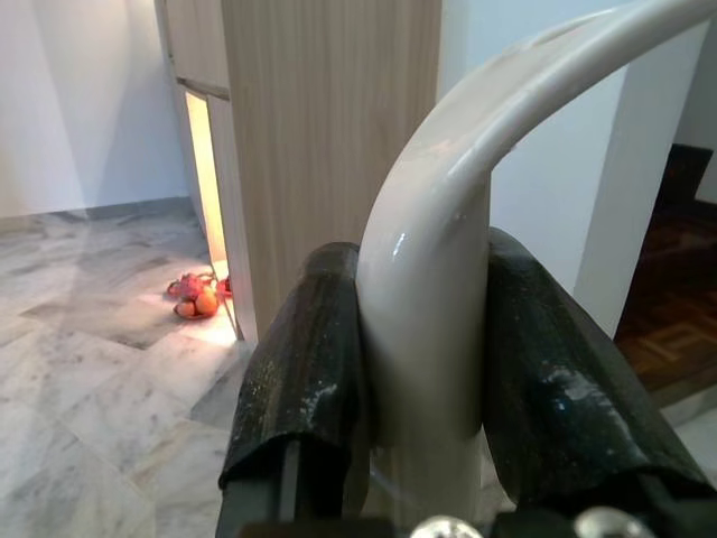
In this photo, of the point at (428,307) and the point at (108,411), the one closer to the camera is the point at (428,307).
From the lens, the point at (34,416) is about 117.6 cm away.
The distance of the point at (428,307) from the point at (477,270) is about 0.9 cm.
Between the point at (477,270) and the point at (633,102), the one more in the foreground is the point at (477,270).
The real-world distance between the point at (409,353) and the point at (633,102) is approximately 72.2 cm.
The distance from the camera to the point at (188,478) is 98.8 cm.
